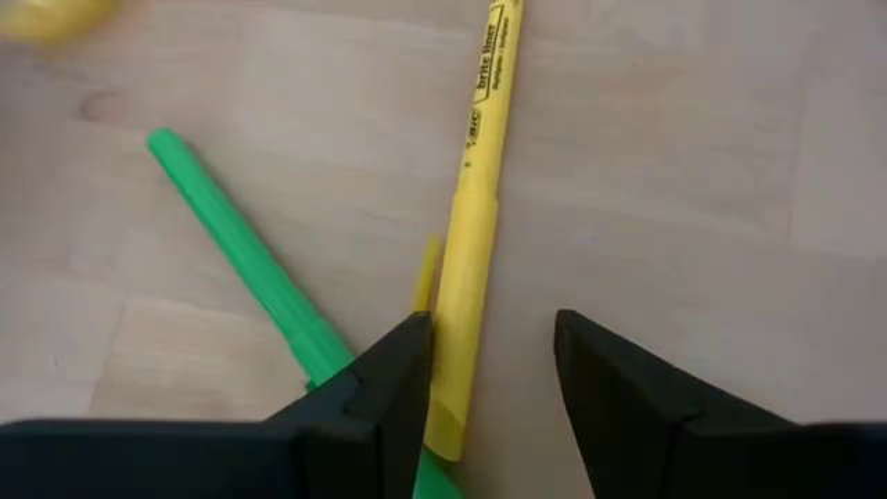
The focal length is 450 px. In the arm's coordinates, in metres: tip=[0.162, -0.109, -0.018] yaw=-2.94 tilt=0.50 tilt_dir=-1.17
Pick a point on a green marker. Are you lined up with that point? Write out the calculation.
Green marker: pixel (250, 259)
Where the gripper would land: (488, 328)
Gap right in the image: about -0.061 m
Gap up in the image: about 0.017 m
Image right, in the arm's axes = (cos(yaw), sin(yaw)) = (cos(-2.94), sin(-2.94)) = (-0.980, -0.200)
Image up, in the arm's axes = (-sin(yaw), cos(yaw)) = (0.200, -0.980)
Move = gap right * image right + gap up * image up = -0.061 * (-0.980, -0.200) + 0.017 * (0.200, -0.980) = (0.063, -0.004) m
Target = tip + move = (0.162, -0.109) + (0.063, -0.004) = (0.225, -0.113) m
Length of the move = sqrt(0.063^2 + (-0.004)^2) = 0.063 m
Lined up (within 0.02 m)? 0.063 >= 0.02, so no
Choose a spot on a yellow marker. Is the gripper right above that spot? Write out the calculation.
Yellow marker: pixel (469, 237)
Where the gripper would land: (488, 328)
Gap right in the image: about -0.005 m
Gap up in the image: about 0.022 m
Image right, in the arm's axes = (cos(yaw), sin(yaw)) = (cos(-2.94), sin(-2.94)) = (-0.980, -0.200)
Image up, in the arm's axes = (-sin(yaw), cos(yaw)) = (0.200, -0.980)
Move = gap right * image right + gap up * image up = -0.005 * (-0.980, -0.200) + 0.022 * (0.200, -0.980) = (0.009, -0.021) m
Target = tip + move = (0.162, -0.109) + (0.009, -0.021) = (0.171, -0.130) m
Length of the move = sqrt(0.009^2 + (-0.021)^2) = 0.023 m
Lined up (within 0.02 m)? 0.023 >= 0.02, so no
